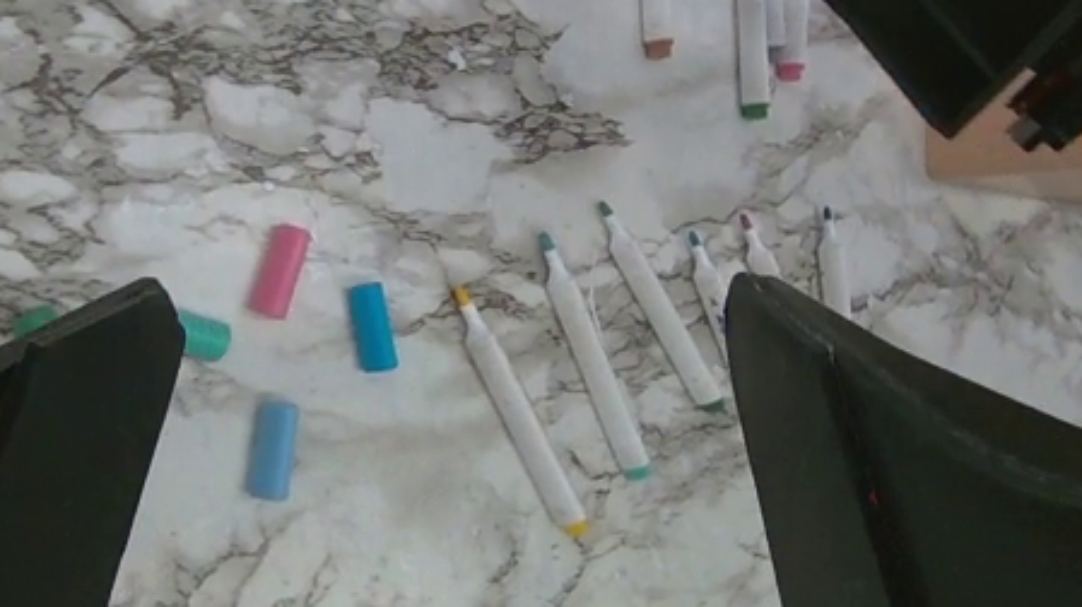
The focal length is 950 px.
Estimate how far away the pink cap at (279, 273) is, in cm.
31.0
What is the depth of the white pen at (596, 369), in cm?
40.2
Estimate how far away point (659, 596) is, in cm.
40.4
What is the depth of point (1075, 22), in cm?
25.1
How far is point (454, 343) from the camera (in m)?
0.356
